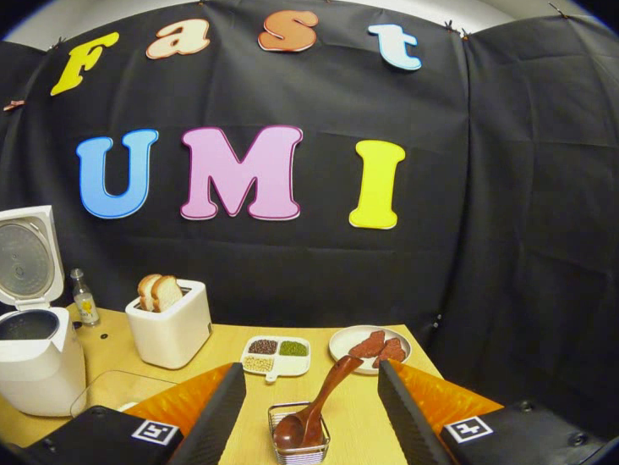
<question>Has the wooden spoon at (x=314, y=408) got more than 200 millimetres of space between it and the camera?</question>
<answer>Yes</answer>
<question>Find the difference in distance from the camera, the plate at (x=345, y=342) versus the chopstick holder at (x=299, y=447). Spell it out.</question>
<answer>Three hundred eighty-six millimetres</answer>
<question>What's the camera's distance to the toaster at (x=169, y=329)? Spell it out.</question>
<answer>Four hundred sixty-nine millimetres</answer>
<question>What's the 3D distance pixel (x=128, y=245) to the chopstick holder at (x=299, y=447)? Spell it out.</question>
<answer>Eight hundred twenty-one millimetres</answer>
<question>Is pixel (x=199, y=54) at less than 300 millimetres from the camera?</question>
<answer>No</answer>
